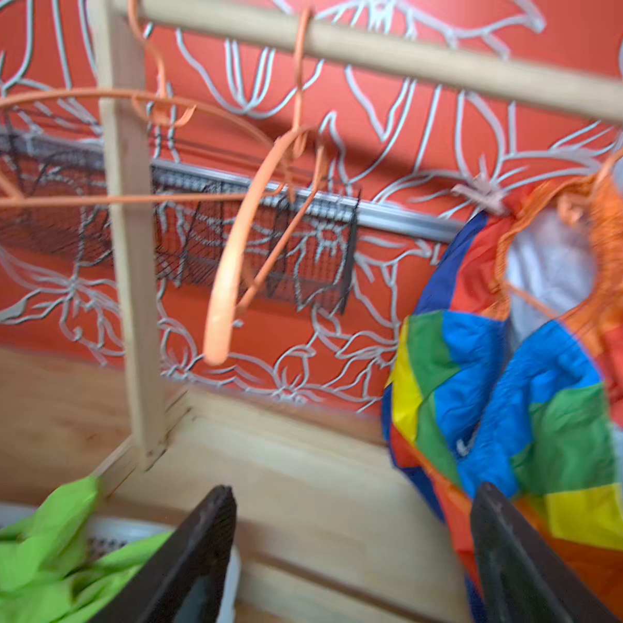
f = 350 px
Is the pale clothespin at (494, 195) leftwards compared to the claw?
No.

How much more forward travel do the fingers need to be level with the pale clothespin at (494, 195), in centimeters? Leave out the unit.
36

